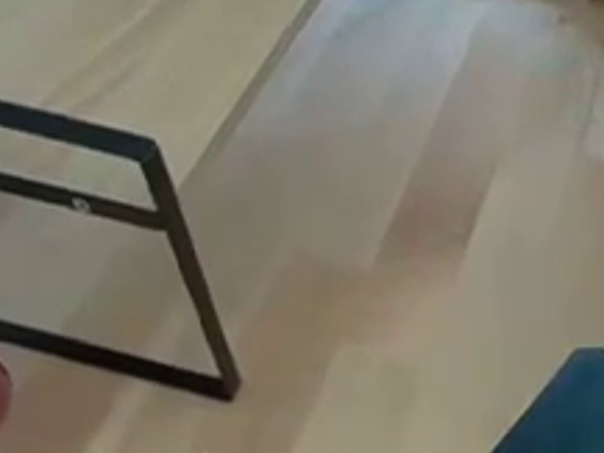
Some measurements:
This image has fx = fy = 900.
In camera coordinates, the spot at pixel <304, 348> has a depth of 49 cm.
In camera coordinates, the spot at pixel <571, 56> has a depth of 61 cm.
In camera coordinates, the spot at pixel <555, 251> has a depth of 51 cm.
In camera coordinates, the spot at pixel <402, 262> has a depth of 52 cm.
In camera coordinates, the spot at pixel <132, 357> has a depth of 49 cm.
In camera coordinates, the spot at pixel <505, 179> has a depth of 55 cm.
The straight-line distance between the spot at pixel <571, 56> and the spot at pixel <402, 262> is 22 cm.
